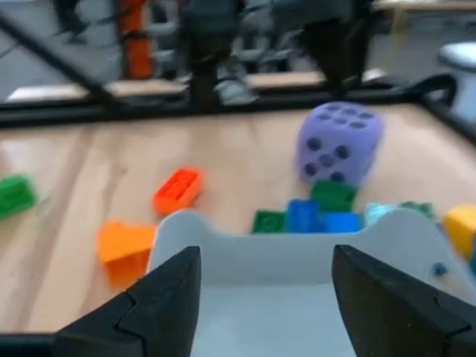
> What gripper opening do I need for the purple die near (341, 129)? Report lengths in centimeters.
8.2cm
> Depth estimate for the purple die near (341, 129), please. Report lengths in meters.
The purple die near (341, 129) sits about 0.373m away.
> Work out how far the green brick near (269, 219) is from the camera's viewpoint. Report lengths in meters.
Approximately 0.346m.
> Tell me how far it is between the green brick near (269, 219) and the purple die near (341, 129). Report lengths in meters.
My estimate is 0.124m.
